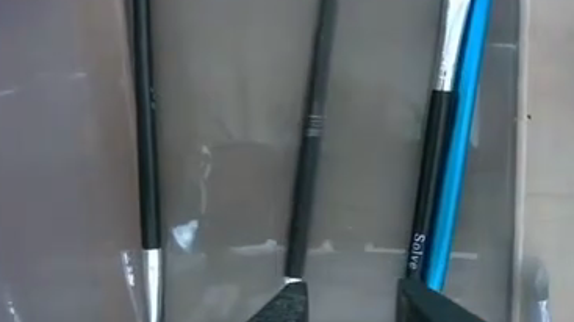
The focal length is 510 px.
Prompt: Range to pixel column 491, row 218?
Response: 0.161 meters

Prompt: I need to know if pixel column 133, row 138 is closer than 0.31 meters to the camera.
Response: Yes

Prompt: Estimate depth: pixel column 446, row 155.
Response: 0.154 meters

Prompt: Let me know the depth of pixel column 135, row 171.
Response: 0.173 meters

